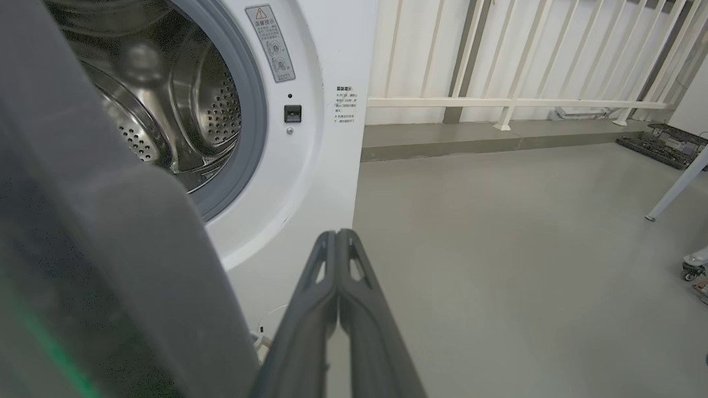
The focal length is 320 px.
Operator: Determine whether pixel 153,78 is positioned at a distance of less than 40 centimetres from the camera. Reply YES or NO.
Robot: NO
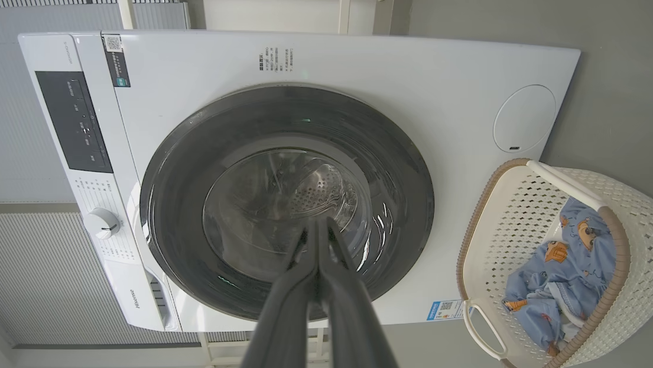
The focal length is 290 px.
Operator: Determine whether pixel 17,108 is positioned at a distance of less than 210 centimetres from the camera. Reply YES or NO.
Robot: YES
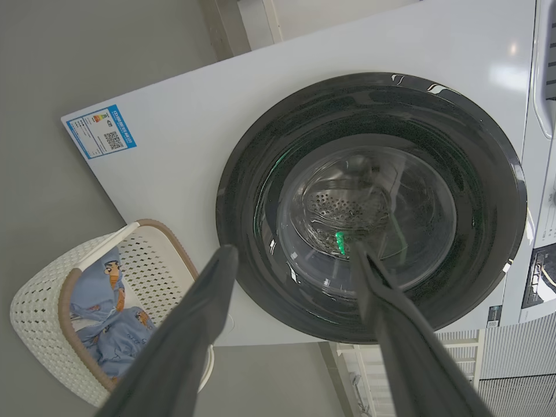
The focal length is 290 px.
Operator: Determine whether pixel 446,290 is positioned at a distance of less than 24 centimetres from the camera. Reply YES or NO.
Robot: NO
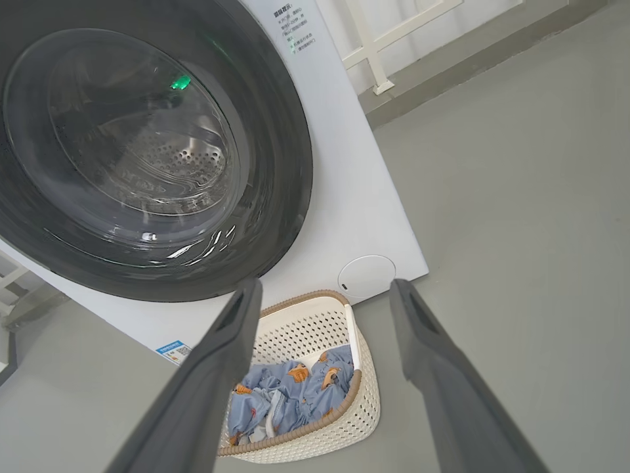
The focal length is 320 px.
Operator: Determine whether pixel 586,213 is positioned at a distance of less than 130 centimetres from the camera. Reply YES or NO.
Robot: YES
